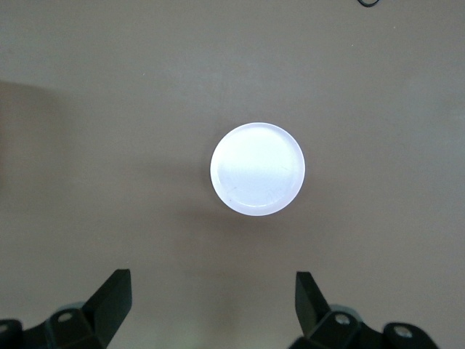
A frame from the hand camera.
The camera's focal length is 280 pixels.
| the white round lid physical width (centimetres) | 18.5 |
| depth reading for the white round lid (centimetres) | 56.3 |
